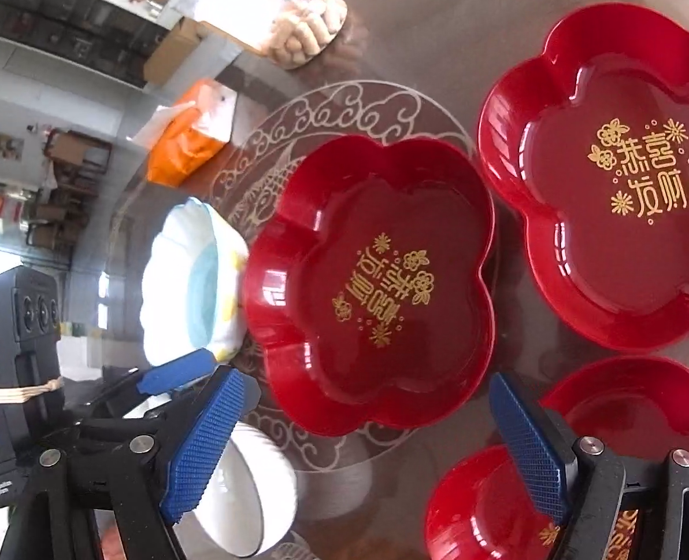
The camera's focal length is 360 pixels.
Say whether the point at (462, 212) sits closer to the lens than the point at (548, 448) does.

no

Need depth of the point at (380, 96) from the camera.

237mm

From the camera's point of view, which is nearer: the point at (265, 170) or the point at (463, 110)?

the point at (463, 110)

Say the depth of the point at (230, 249).

257mm

